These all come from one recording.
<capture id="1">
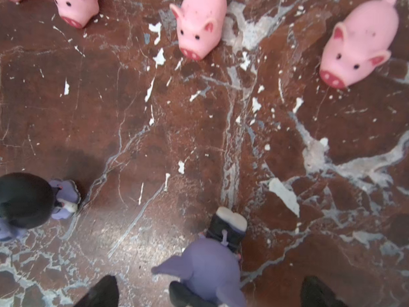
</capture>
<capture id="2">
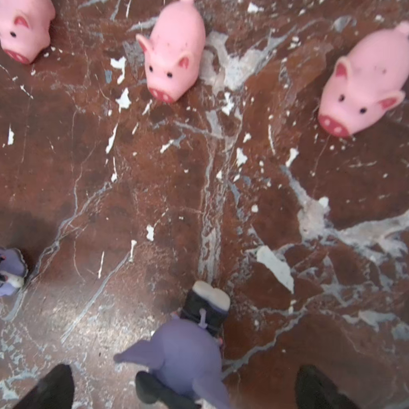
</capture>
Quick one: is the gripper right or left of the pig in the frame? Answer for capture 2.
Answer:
left
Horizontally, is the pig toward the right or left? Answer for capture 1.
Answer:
right
